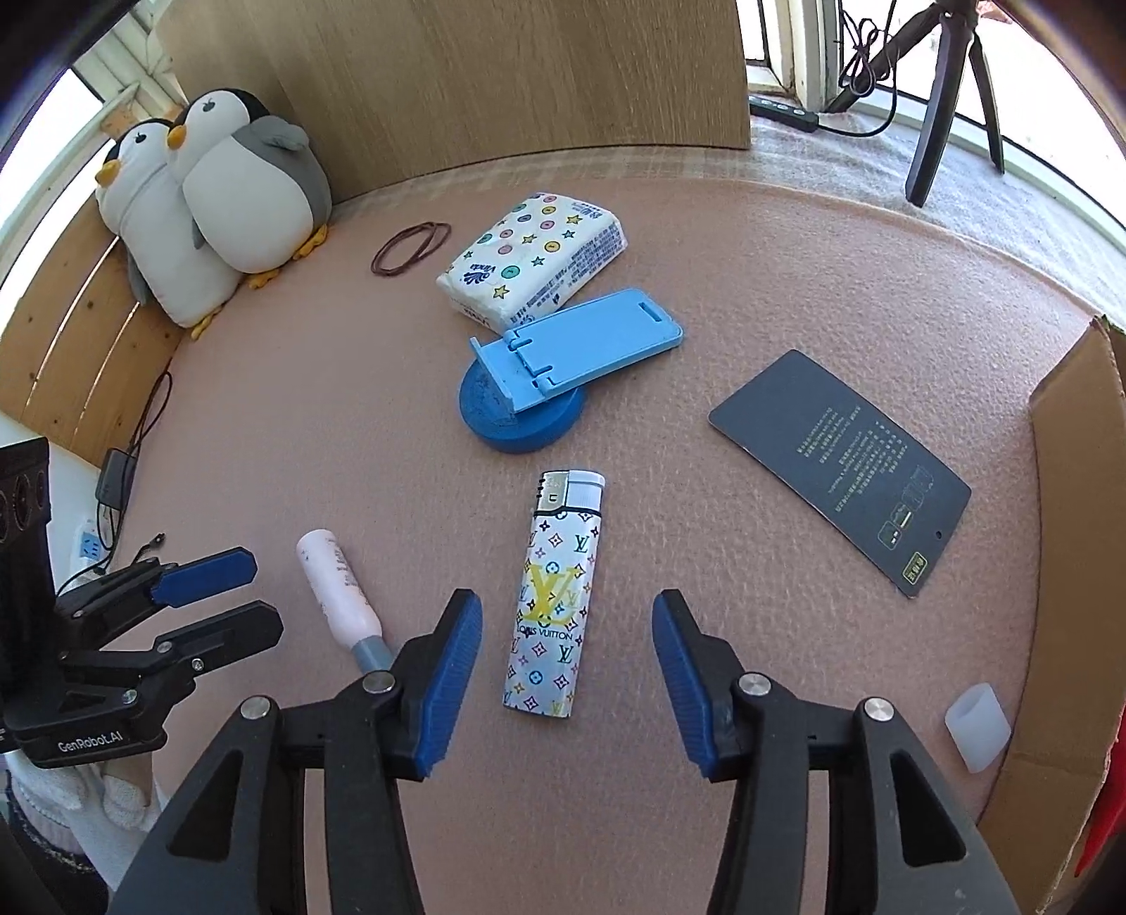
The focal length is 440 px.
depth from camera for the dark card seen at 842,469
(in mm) Close to 129 mm.
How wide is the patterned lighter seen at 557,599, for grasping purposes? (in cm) About 2.3 cm.
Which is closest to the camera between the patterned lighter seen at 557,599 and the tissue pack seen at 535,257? The closer one is the patterned lighter.
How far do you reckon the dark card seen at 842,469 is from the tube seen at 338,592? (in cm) I get 19.5 cm.
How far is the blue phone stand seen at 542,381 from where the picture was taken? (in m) 0.149 m or so.
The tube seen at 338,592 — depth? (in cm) 15.5 cm from the camera.
